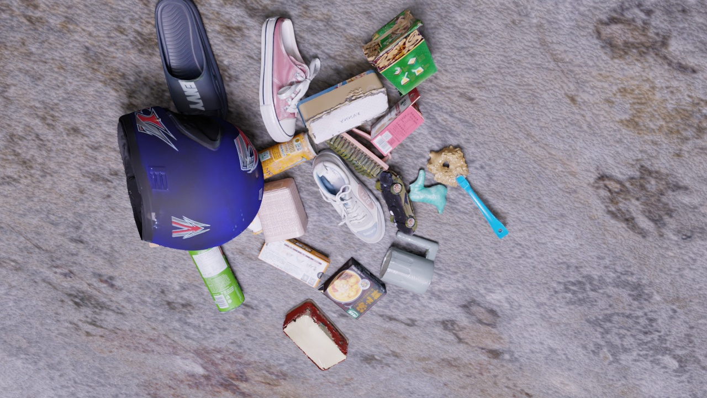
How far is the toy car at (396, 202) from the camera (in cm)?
110.0
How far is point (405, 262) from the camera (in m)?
1.116
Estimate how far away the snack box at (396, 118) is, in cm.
100.0
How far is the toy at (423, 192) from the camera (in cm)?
110.6
